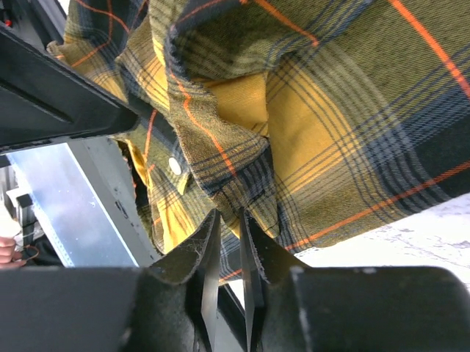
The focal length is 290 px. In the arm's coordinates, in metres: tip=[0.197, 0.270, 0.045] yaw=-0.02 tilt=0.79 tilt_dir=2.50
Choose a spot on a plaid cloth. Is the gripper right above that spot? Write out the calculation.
Plaid cloth: at (316, 115)
Going straight down, the gripper lands at: (229, 216)
Error right in the picture: about 0.027 m
Error up in the picture: about 0.052 m
Picture right, in the arm's axes = (cos(yaw), sin(yaw)) = (cos(-0.02), sin(-0.02)) = (1.000, -0.020)
Picture up, in the arm's axes = (-sin(yaw), cos(yaw)) = (0.020, 1.000)
Move = error right * picture right + error up * picture up = 0.027 * (1.000, -0.020) + 0.052 * (0.020, 1.000) = (0.028, 0.051) m
New position = tip + move = (0.197, 0.270) + (0.028, 0.051) = (0.225, 0.321) m
Length of the move = sqrt(0.028^2 + 0.051^2) = 0.058 m
Lined up (within 0.02 m)? 0.058 >= 0.02, so no
